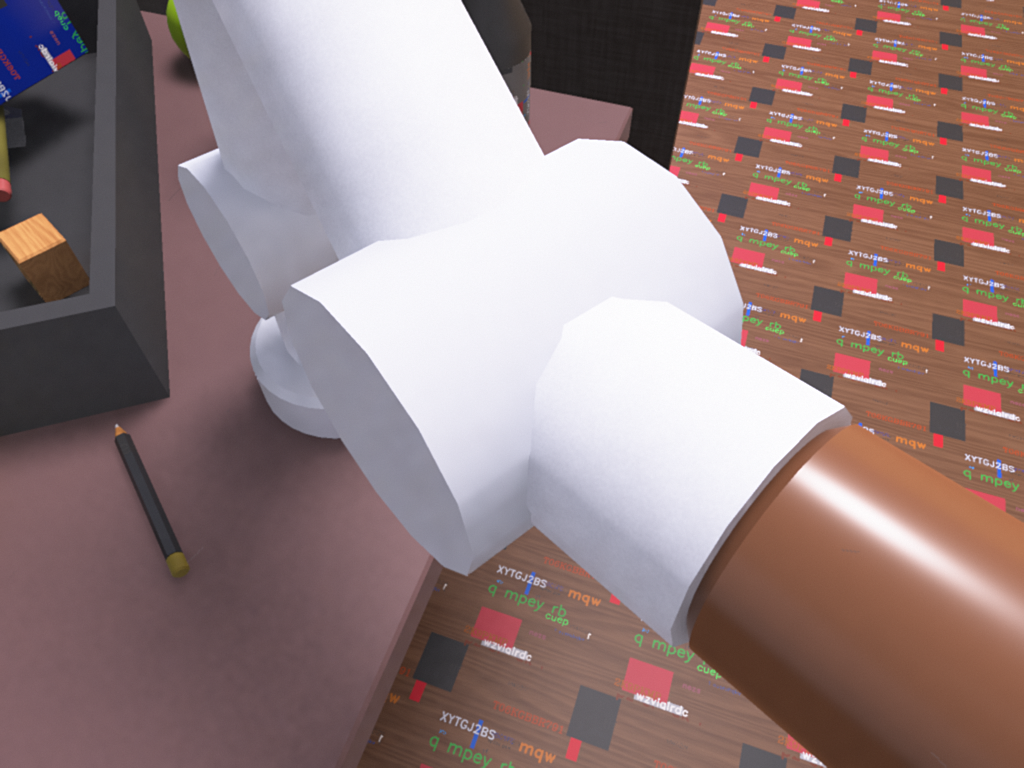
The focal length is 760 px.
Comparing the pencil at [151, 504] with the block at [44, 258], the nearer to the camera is the pencil.
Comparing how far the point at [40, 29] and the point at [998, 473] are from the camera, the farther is the point at [998, 473].
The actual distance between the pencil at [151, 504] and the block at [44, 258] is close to 17.6 cm.
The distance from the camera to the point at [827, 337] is 127.6 cm.
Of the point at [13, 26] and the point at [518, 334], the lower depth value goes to the point at [518, 334].
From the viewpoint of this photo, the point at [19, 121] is 53.8 cm away.
